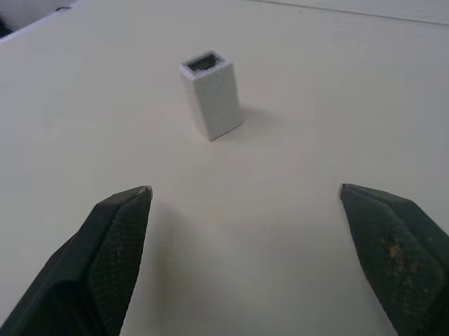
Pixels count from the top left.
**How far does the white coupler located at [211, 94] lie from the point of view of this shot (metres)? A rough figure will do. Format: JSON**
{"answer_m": 0.12}

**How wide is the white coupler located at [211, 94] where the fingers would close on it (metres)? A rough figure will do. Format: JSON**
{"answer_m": 0.02}

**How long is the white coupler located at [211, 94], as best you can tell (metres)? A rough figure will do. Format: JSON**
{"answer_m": 0.04}

